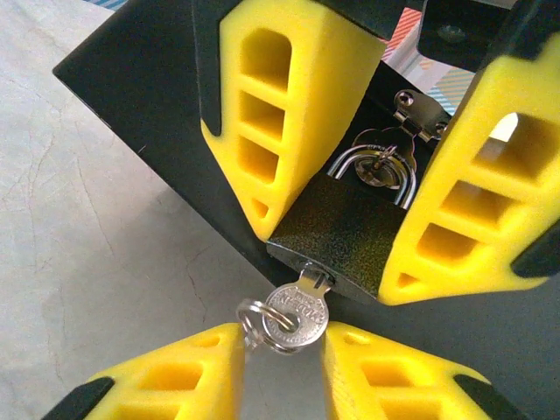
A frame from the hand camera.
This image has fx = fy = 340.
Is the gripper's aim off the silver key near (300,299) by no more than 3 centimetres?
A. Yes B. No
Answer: A
